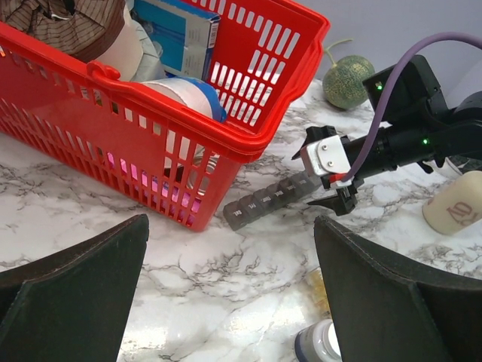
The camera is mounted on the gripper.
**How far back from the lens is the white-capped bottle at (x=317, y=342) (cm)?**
32.9 cm

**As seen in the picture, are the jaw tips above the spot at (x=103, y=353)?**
Yes

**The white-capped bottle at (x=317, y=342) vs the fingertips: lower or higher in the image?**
Lower

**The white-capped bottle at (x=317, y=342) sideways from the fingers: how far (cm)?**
Right 9.0 cm

